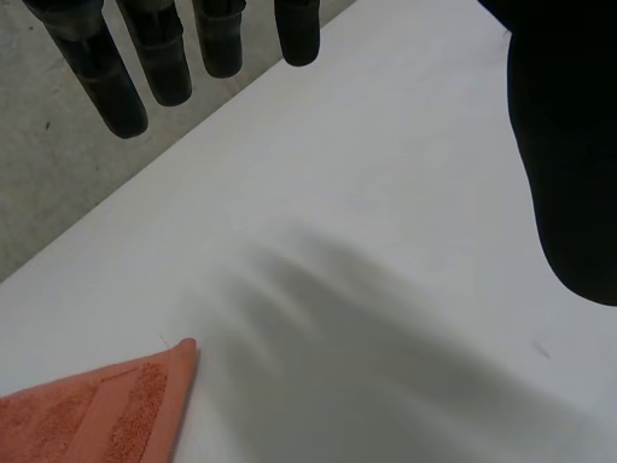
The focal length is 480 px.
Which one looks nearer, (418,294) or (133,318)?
(418,294)

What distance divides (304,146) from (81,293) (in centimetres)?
22.8

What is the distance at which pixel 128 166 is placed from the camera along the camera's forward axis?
0.571 metres

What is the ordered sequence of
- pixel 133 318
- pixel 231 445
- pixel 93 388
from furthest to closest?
pixel 133 318 → pixel 93 388 → pixel 231 445

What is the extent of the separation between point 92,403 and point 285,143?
275 millimetres

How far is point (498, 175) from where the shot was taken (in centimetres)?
28.0

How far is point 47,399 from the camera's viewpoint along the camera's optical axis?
0.897 ft

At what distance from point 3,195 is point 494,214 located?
49.9 cm

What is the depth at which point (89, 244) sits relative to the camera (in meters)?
0.478

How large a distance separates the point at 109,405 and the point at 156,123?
40.8 cm

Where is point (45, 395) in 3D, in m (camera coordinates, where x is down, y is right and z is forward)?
(0.097, -0.155, 0.277)

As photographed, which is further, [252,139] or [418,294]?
[252,139]

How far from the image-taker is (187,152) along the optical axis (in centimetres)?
54.5

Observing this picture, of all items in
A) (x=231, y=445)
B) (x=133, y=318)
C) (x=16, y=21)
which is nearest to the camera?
(x=231, y=445)

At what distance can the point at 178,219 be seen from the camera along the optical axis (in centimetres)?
41.4

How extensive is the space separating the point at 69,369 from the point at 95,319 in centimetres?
4.3

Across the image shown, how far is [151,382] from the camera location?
0.241m

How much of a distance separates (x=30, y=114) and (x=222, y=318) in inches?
14.96

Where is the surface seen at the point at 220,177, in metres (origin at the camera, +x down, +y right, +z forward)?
(-0.051, -0.083, 0.448)

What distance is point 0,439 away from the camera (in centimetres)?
26.2

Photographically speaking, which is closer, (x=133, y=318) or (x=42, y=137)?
(x=133, y=318)

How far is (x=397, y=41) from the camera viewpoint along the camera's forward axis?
20.00 inches

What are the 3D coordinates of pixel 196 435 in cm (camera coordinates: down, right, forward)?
(9.3, -5.1, 21.2)
